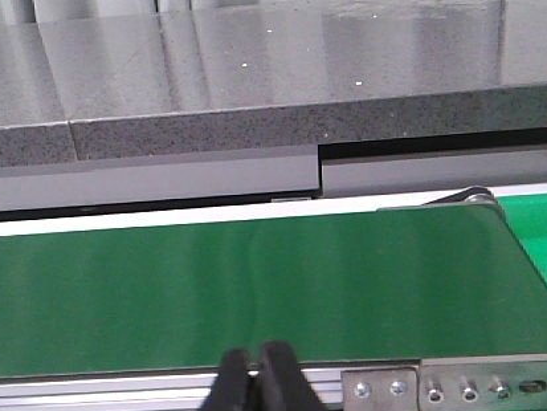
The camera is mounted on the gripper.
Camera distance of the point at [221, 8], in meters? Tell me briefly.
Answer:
The distance between the lens and the point at [221, 8] is 1.122 m.
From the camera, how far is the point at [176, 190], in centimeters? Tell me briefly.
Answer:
From the viewpoint of this photo, the point at [176, 190] is 61.7 cm away.
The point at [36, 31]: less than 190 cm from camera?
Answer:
Yep
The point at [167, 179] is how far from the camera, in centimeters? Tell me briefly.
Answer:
The distance between the lens and the point at [167, 179] is 61.1 cm.
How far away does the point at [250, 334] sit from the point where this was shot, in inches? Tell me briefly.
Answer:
The point at [250, 334] is at a depth of 12.5 in.
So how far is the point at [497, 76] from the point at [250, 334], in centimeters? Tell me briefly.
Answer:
Measured point to point, the point at [497, 76] and the point at [250, 334] are 38.2 cm apart.
